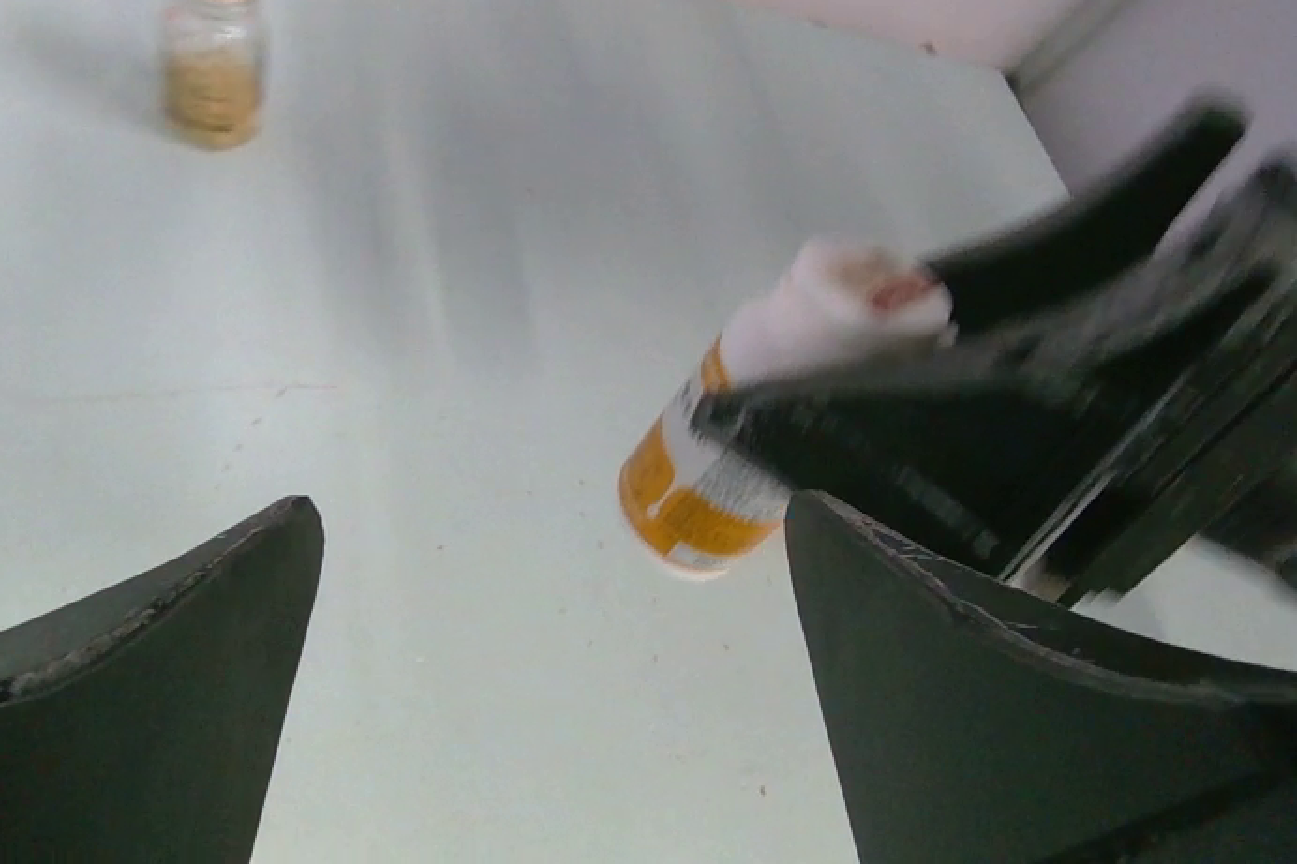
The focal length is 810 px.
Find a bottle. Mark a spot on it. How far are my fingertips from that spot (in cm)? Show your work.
Where the fingertips would meet: pixel (551, 518), depth ~ 14.9 cm
Bottle: pixel (214, 44), depth ~ 38.8 cm
Ahead = object depth - fingertip depth = 38.8 - 14.9 = 23.9 cm
Right of the fingertips ~ -16.6 cm
Down from the fingertips ~ -19.9 cm
Straight-line distance = sqrt(ahead**2 + right**2 + down**2) = sqrt(23.9**2 + (-16.6)**2 + (-19.9)**2) = 35.3 cm
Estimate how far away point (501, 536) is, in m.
0.398
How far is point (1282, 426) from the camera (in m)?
0.139
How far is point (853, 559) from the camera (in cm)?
11.6
